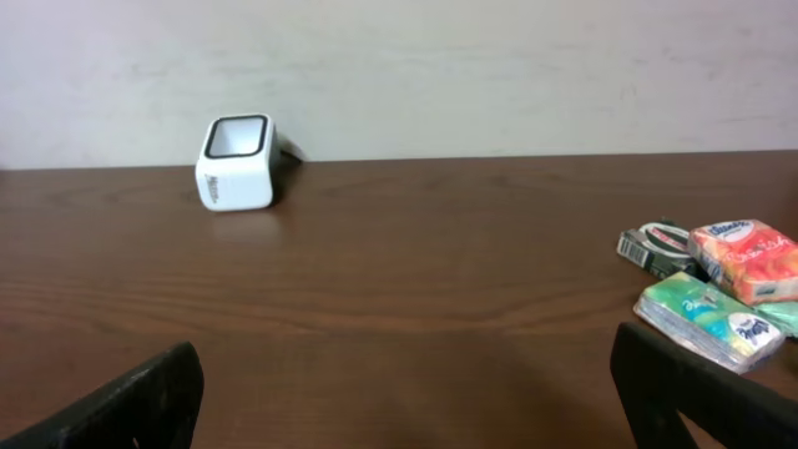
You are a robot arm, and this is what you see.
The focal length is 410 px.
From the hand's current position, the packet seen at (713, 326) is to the right.
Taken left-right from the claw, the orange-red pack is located 26 cm to the right.
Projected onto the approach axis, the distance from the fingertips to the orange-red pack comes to 20 cm.
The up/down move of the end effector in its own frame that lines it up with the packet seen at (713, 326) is 11 cm down.
